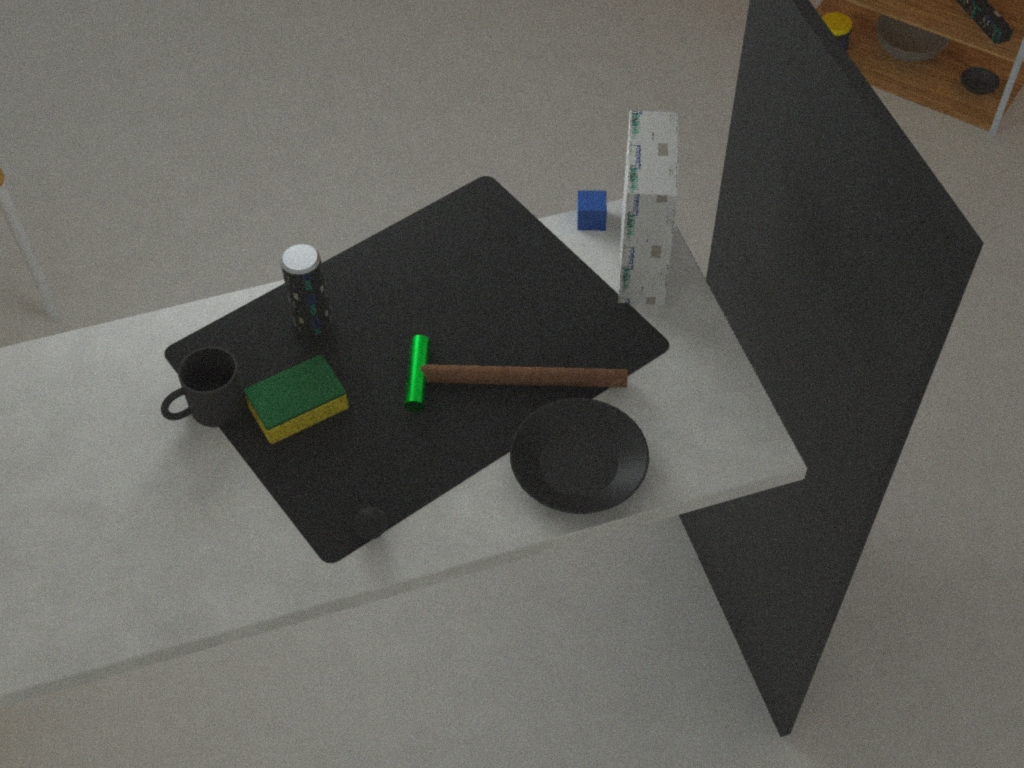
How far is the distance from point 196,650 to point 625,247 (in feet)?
2.459

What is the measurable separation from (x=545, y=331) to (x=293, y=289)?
347 millimetres

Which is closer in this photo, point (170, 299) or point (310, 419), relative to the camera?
point (310, 419)

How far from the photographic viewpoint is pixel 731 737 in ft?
8.134

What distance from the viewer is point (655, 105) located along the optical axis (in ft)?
11.543

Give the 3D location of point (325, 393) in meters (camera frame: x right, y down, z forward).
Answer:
(-0.242, 0.012, 1.741)

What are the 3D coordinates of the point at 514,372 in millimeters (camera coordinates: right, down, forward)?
(3, -15, 1774)

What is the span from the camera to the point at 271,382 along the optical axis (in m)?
1.753

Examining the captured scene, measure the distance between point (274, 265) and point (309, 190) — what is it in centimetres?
25.7

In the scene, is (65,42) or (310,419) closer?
(310,419)

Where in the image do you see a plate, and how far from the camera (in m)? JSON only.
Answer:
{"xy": [579, 456], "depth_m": 1.718}

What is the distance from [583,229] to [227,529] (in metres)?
0.679

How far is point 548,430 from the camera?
1737mm

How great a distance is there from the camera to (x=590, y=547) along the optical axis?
272.4 cm

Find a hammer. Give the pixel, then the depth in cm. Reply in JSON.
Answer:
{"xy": [495, 375], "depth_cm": 177.4}

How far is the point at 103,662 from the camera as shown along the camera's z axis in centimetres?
155.9

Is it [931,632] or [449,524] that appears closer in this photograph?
[449,524]

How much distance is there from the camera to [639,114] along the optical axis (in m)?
1.792

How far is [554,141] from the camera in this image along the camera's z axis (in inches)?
135.47
